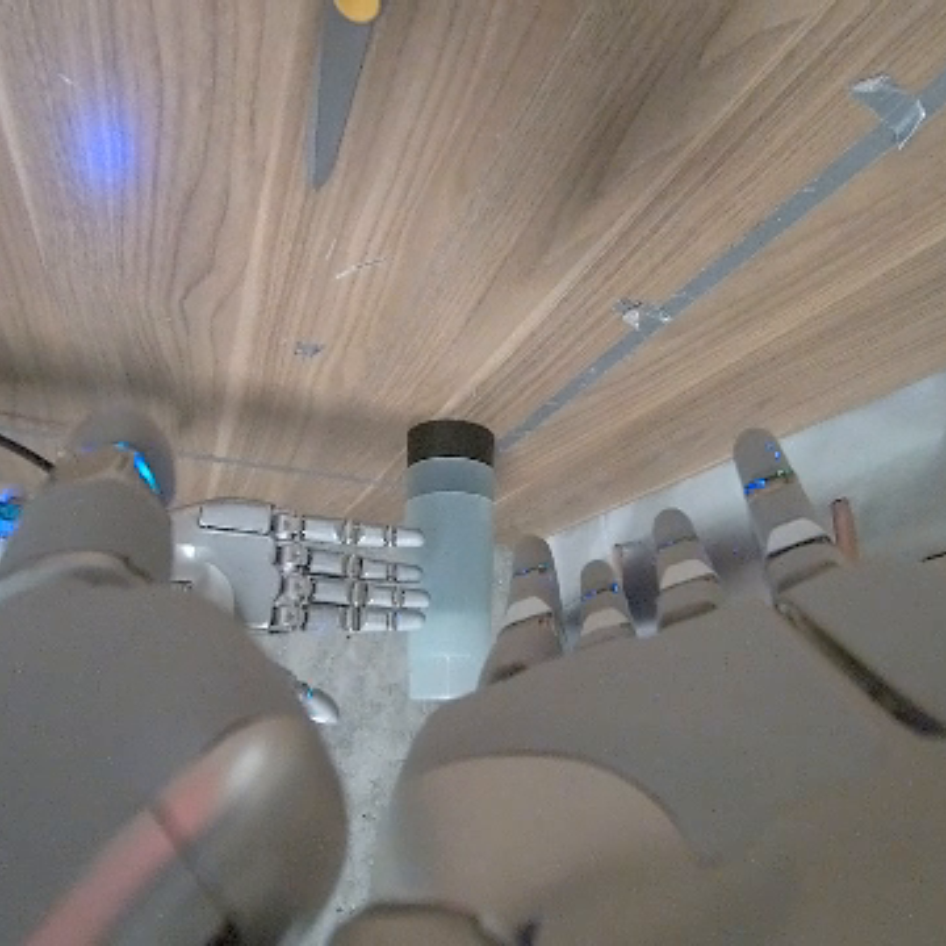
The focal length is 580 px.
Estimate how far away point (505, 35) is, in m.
0.23
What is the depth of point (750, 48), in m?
0.24
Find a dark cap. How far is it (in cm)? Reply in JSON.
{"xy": [448, 445], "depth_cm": 56.5}
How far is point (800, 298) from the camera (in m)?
0.40
